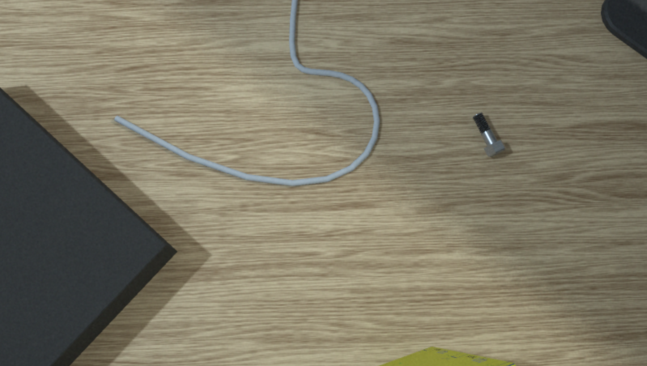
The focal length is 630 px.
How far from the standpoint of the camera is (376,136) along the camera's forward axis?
1.781 ft

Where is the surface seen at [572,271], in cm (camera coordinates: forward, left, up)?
(53.2, -21.0, -7.5)

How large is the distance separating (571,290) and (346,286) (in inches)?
7.42

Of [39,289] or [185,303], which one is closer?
[39,289]

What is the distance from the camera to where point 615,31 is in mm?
573

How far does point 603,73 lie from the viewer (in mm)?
572

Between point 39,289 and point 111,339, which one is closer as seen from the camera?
point 39,289

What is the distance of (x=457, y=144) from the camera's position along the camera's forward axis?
550mm

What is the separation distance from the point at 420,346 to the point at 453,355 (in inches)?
3.56

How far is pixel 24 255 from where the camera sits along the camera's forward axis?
464mm

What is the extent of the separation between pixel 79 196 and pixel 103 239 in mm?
38

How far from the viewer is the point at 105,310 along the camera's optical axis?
0.463 m

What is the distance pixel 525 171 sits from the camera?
0.548m

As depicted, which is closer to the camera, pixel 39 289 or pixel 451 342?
pixel 39 289

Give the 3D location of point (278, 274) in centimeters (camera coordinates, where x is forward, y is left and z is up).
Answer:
(51.9, 3.7, -7.6)

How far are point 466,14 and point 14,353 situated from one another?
0.467 meters

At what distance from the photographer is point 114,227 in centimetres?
47.1

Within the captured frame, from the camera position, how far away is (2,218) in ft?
1.537

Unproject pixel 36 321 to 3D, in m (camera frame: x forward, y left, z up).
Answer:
(0.454, 0.209, -0.100)

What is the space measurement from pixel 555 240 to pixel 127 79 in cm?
39.4
